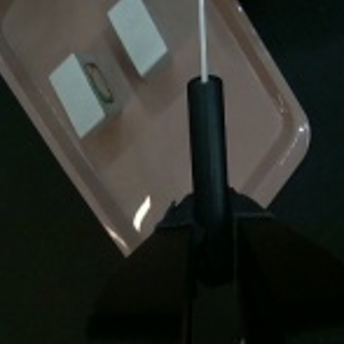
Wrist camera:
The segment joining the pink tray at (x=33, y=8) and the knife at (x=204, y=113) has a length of 0.193 metres.
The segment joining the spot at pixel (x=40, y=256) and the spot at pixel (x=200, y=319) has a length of 0.127 metres.
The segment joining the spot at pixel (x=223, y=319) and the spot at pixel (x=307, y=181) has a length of 0.101 metres.
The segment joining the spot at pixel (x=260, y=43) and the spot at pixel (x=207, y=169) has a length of 0.147 metres.
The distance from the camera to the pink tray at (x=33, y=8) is 0.259 metres.
